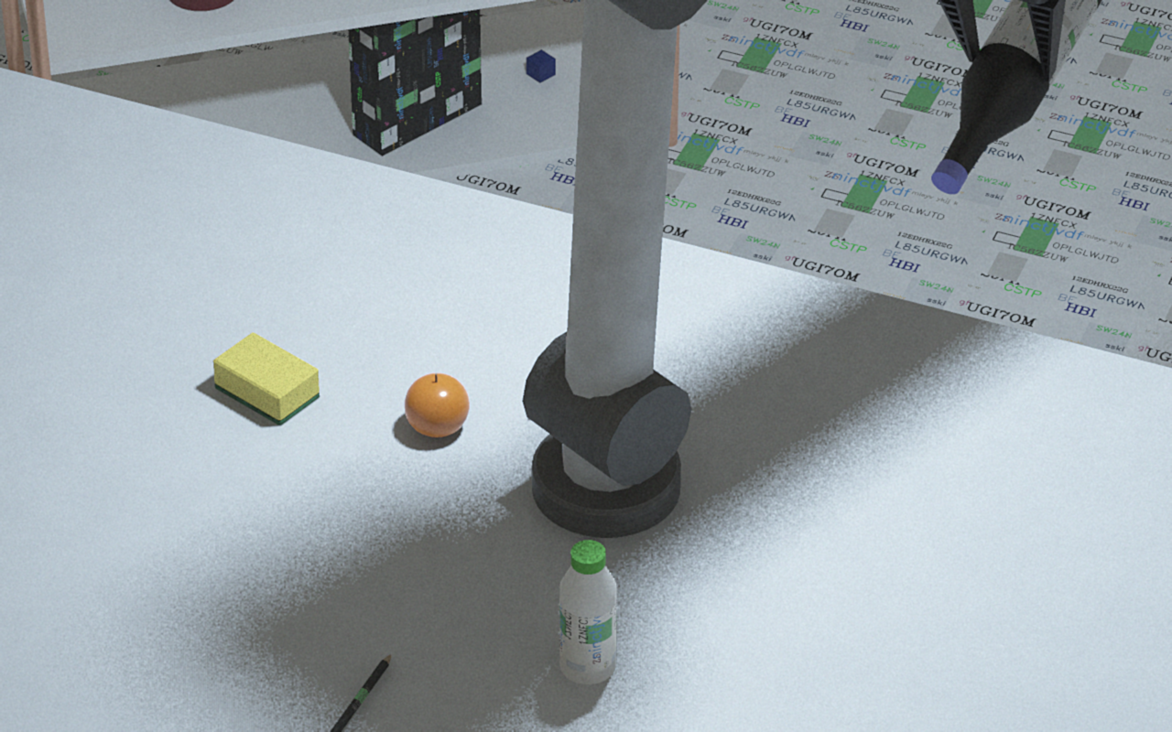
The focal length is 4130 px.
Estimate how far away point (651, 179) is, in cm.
356.9
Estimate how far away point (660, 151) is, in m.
3.557
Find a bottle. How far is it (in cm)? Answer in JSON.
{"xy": [588, 616], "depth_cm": 358.1}
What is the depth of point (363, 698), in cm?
361.3
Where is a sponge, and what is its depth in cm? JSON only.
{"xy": [266, 379], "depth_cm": 389.3}
